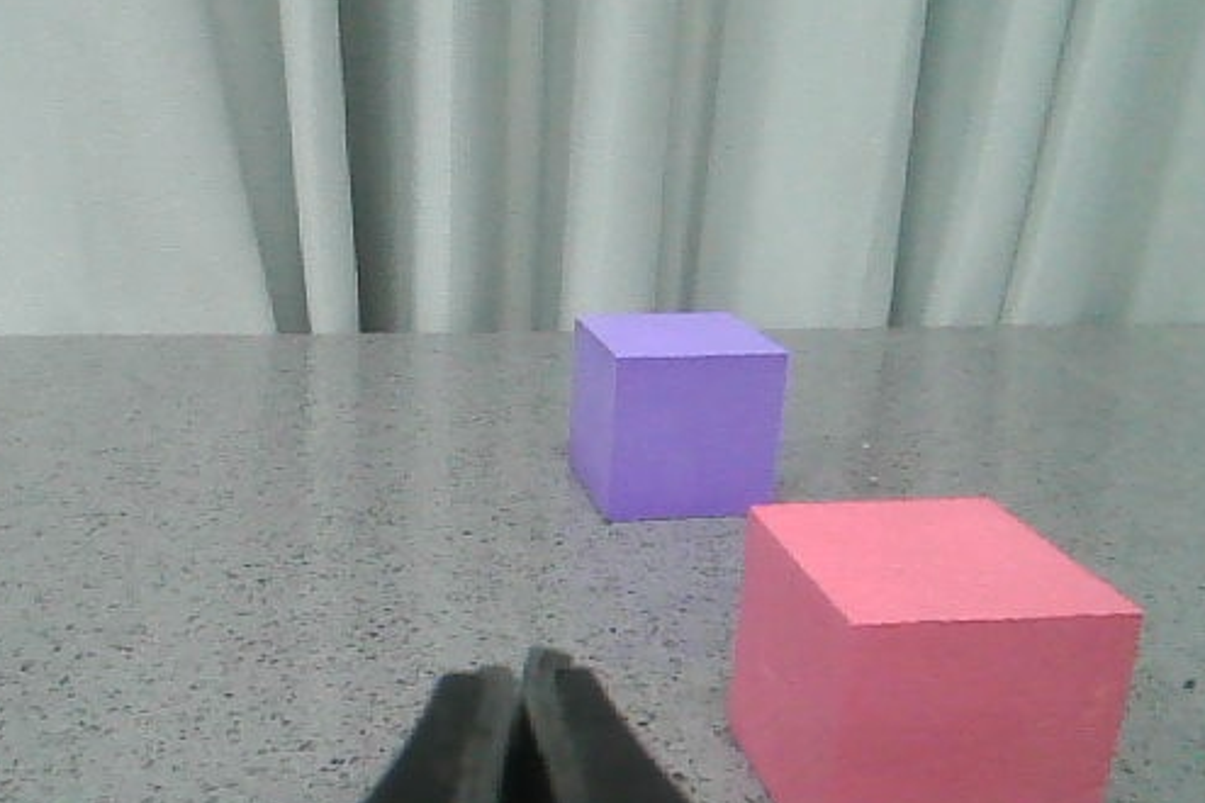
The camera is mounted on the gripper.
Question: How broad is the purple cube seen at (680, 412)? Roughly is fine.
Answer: 80 mm

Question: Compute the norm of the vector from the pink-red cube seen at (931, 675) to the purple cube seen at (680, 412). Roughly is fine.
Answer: 184 mm

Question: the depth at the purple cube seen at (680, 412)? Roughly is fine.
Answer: 402 mm

